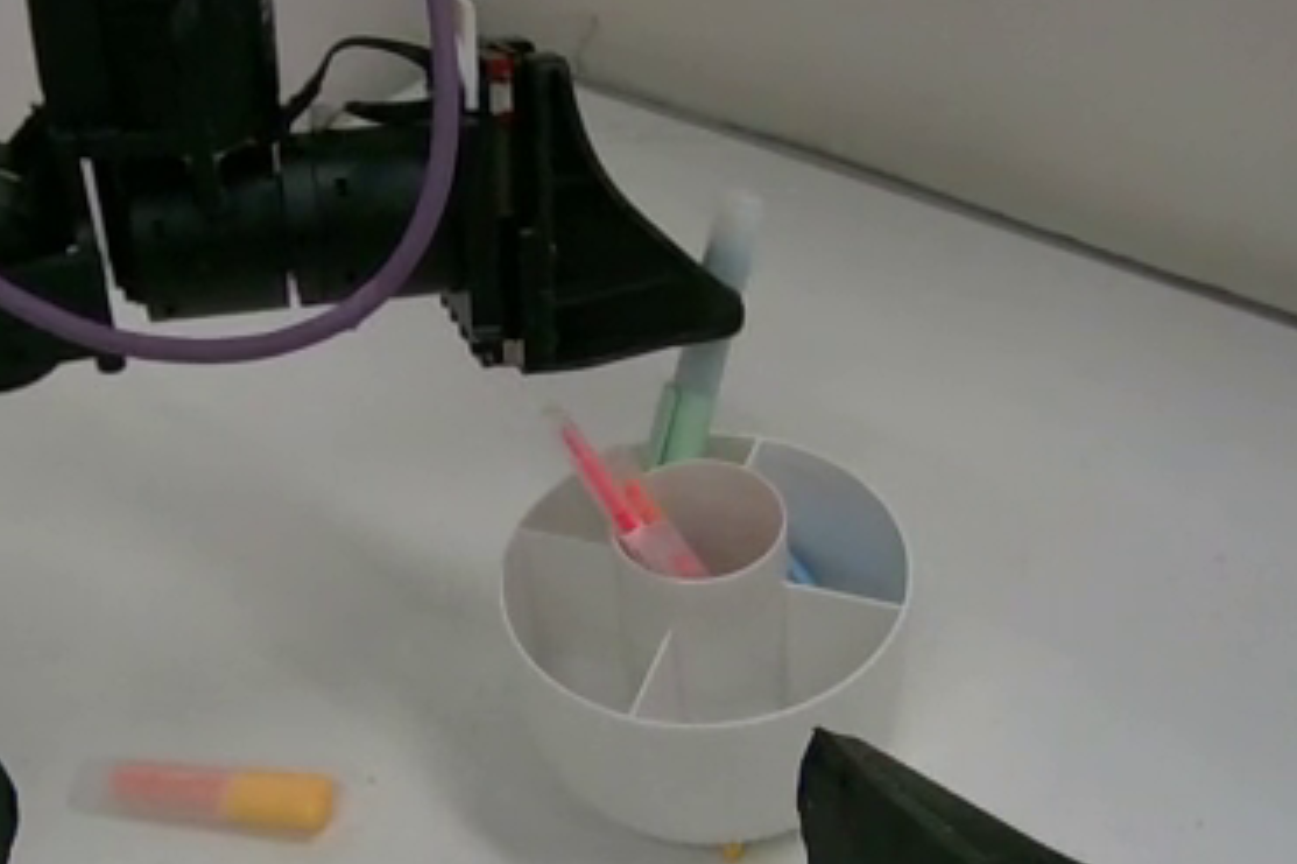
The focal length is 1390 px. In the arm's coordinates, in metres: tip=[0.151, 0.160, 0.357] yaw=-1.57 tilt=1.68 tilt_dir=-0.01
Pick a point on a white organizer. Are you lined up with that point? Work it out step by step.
White organizer: pixel (672, 697)
Going straight down, the gripper lands: below the picture
Error right in the picture ≈ 0.038 m
Error up in the picture ≈ 0.238 m
Picture right, in the arm's axes = (cos(yaw), sin(yaw)) = (cos(-1.57), sin(-1.57)) = (0.001, -1.000)
Picture up, in the arm's axes = (-sin(yaw), cos(yaw)) = (1.000, 0.001)
Move = error right × picture right + error up × picture up = 0.038 × (0.001, -1.000) + 0.238 × (1.000, 0.001) = (0.238, -0.038) m
Goal = tip + move = (0.151, 0.160) + (0.238, -0.038) = (0.389, 0.122) m
Length of the move = √(0.238² + (-0.038)²) = 0.241 m
Lined up (within 0.02 m)? 0.241 ≥ 0.02, so no
